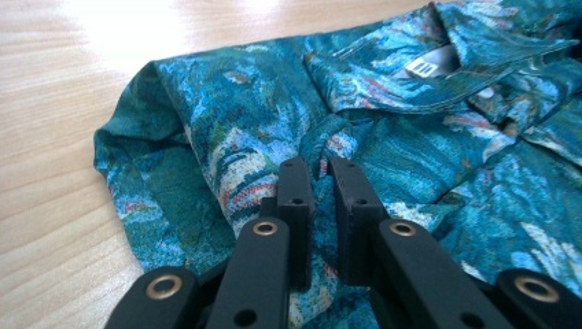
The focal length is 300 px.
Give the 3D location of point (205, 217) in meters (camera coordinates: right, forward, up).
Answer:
(-0.028, 0.098, -0.017)

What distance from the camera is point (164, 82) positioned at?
9.8cm

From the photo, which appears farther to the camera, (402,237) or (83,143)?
(83,143)

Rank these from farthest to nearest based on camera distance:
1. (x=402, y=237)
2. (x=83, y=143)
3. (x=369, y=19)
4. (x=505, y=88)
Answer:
(x=369, y=19), (x=505, y=88), (x=83, y=143), (x=402, y=237)

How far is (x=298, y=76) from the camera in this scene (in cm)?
15.1

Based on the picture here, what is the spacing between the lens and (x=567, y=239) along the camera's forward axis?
0.116 meters

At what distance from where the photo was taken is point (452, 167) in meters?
0.134

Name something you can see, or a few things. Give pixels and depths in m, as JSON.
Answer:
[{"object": "shirt", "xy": [239, 117], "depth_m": 0.102}, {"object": "white label", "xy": [423, 66], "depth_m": 0.182}]

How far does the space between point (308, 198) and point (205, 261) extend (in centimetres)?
3.8

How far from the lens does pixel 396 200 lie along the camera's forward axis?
0.112 meters

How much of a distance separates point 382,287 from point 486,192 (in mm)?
96

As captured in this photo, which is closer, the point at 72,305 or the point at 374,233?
the point at 374,233

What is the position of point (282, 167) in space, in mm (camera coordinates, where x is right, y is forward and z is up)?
(-3, 96, -1)

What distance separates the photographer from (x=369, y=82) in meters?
0.148

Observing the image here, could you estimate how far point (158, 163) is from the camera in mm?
110

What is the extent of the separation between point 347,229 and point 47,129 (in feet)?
0.462

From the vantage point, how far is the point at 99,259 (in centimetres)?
10.5

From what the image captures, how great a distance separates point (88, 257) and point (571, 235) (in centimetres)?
18.5
